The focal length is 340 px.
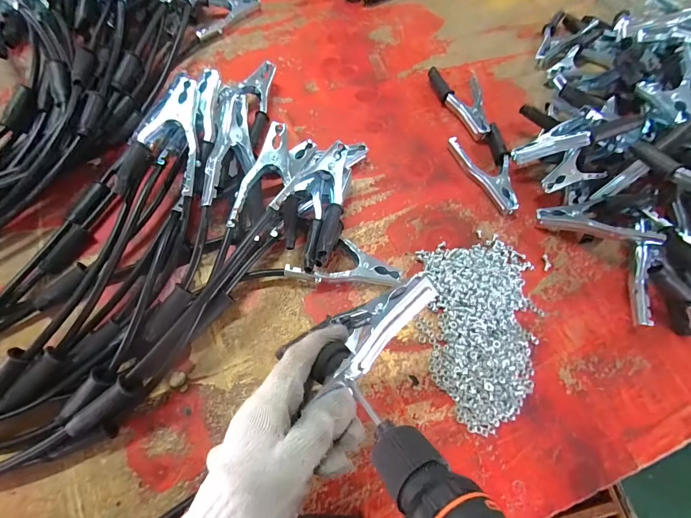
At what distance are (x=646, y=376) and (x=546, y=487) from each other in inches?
7.35

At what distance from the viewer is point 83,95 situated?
0.439 meters

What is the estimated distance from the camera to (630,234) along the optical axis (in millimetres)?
440

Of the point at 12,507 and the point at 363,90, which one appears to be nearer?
the point at 12,507

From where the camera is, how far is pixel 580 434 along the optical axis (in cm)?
37.0

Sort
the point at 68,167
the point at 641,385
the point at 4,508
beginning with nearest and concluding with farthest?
the point at 4,508
the point at 641,385
the point at 68,167

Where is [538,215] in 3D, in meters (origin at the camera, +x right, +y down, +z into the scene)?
(0.262, -0.060, 0.465)

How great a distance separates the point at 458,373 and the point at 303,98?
1.508 ft

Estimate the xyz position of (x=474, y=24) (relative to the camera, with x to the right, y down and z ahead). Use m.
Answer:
(0.249, -0.452, 0.657)

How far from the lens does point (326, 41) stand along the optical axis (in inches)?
23.80

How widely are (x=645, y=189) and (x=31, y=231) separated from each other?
829 millimetres

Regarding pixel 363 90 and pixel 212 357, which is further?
pixel 363 90

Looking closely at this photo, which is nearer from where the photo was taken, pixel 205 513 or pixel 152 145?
pixel 205 513

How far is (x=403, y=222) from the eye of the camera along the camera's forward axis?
462mm

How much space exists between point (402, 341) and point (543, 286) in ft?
0.663

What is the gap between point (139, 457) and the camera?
336 mm

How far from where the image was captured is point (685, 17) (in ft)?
1.799

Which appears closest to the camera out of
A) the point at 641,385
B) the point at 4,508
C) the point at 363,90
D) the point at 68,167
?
the point at 4,508

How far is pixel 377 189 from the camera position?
48.3 cm

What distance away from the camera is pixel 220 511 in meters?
0.188

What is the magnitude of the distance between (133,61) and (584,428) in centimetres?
74.0

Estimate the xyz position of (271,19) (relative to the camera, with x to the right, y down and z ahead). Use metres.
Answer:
(-0.134, -0.432, 0.616)

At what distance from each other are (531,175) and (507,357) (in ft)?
0.928
